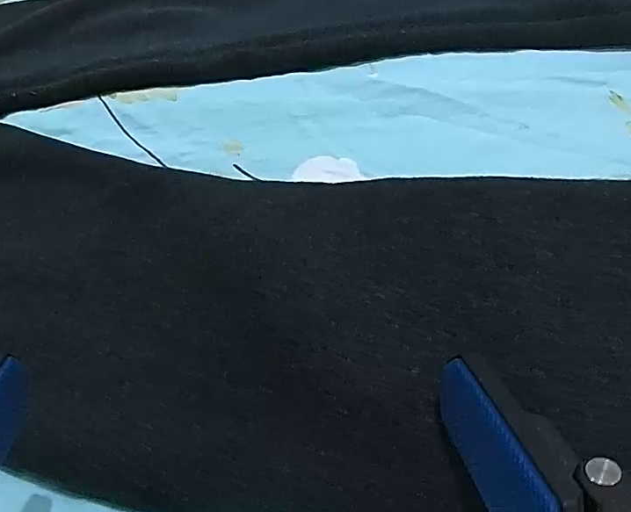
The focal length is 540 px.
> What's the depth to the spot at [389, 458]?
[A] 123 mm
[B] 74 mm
[A]
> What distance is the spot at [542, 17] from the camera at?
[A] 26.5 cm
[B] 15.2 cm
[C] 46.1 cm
[A]
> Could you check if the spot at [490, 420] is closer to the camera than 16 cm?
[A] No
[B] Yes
[B]
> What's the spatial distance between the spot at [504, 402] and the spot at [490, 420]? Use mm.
5 mm.
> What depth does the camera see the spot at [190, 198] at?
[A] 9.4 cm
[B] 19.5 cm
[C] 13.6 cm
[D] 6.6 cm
[B]
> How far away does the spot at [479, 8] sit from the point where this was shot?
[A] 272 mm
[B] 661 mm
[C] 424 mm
[A]
